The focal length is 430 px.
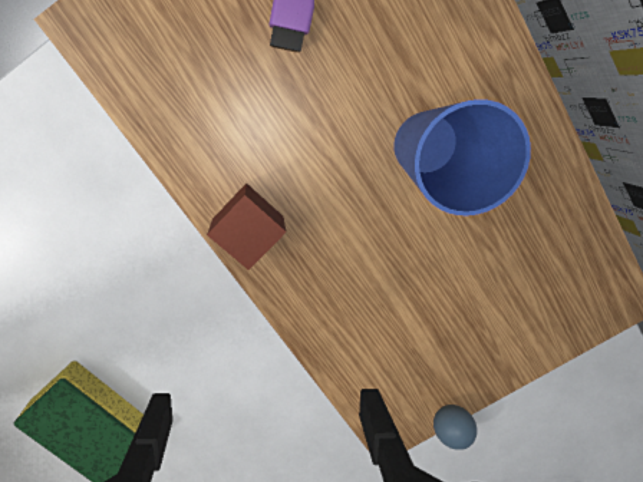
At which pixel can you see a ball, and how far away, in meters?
(455, 426), 0.430 meters

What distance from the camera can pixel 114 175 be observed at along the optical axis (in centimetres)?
33.9

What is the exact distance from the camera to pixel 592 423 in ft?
1.63

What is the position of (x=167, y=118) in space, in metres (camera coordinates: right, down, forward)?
(-0.124, -0.099, 0.329)

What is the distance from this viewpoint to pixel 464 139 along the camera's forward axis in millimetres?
354

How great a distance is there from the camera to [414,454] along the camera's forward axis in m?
0.48

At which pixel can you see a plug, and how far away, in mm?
[290,19], 300 mm

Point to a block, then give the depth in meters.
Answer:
[247, 227], 0.325 meters

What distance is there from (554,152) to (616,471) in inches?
14.48

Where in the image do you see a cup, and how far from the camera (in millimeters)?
(465, 155), 354 millimeters

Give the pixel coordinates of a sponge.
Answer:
(81,422)

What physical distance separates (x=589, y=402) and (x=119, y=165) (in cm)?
51.1

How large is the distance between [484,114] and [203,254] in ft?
0.81

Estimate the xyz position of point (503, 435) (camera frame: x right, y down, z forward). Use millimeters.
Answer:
(183, 198, 487)

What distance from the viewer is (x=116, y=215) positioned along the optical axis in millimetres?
351

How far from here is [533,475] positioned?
20.14 inches

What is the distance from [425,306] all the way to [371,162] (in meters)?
0.15

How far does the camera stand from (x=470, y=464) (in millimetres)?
495

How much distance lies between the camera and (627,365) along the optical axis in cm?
47.6
